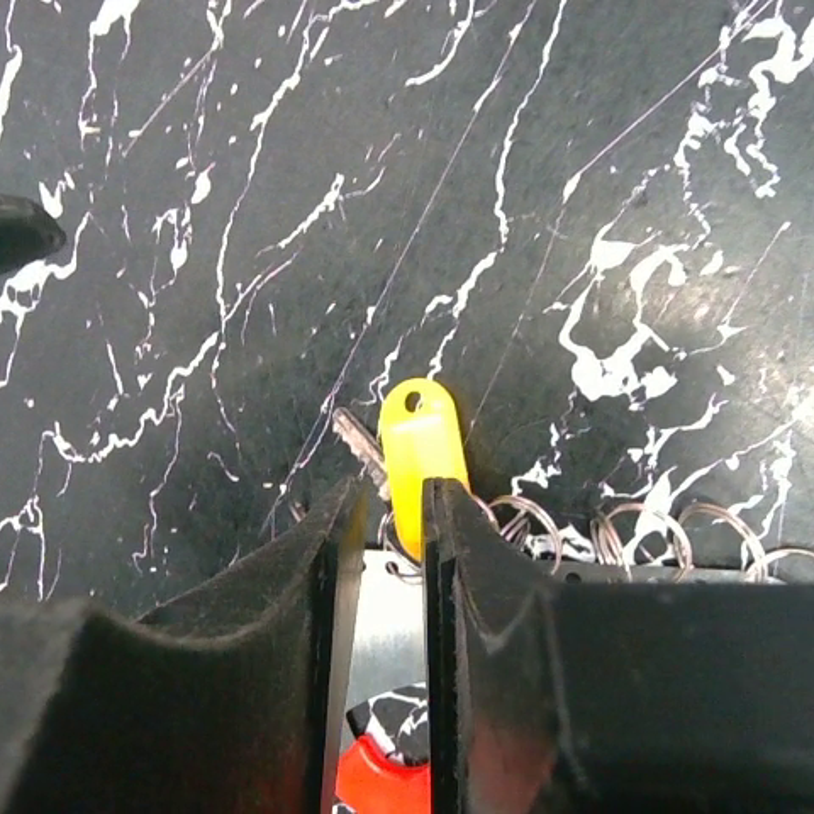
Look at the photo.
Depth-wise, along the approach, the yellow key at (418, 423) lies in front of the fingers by 1 in.
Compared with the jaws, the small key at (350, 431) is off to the left.
